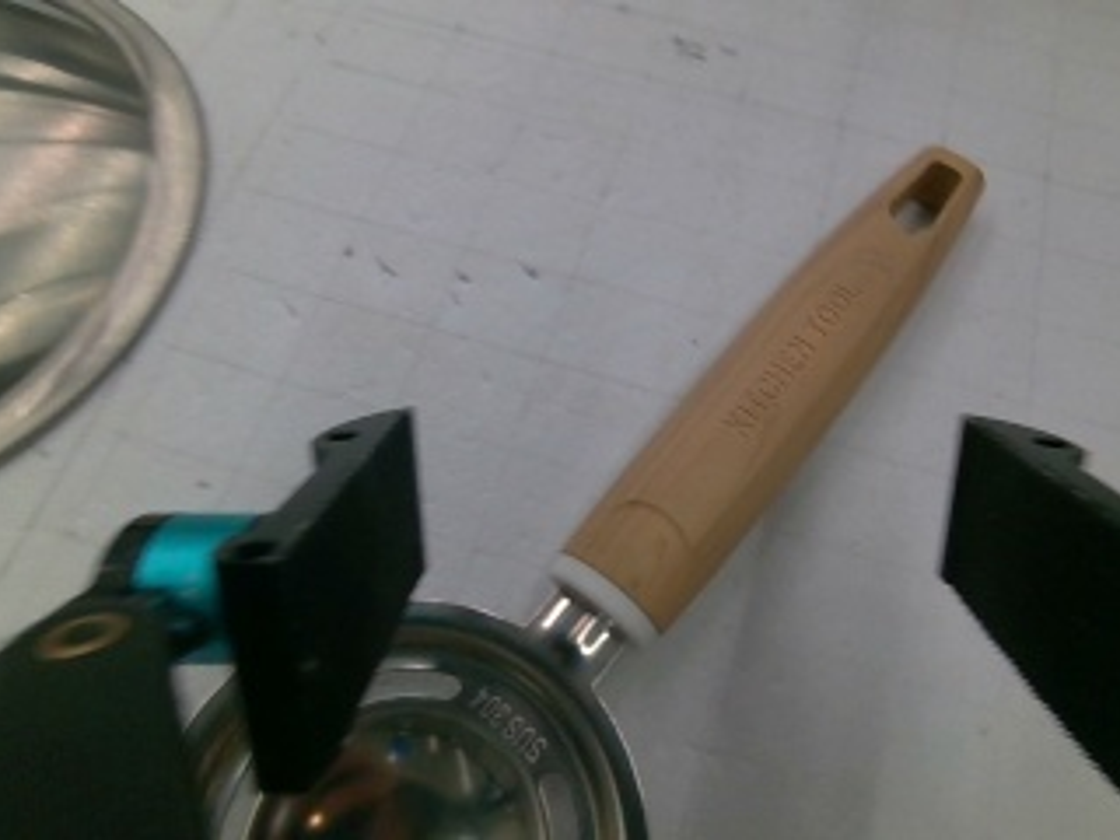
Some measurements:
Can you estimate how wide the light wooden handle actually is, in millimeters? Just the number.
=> 22
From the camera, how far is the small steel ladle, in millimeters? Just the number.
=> 117
